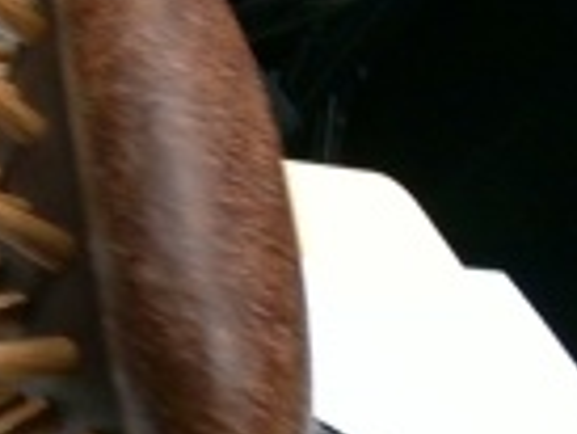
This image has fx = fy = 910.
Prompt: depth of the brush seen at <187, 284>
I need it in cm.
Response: about 5.7 cm

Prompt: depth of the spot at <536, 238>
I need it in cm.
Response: about 129.5 cm

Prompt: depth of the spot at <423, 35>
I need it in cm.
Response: about 146.4 cm

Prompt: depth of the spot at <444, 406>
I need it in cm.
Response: about 45.6 cm

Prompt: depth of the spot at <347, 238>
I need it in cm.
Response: about 51.5 cm

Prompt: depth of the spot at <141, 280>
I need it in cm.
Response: about 5.8 cm

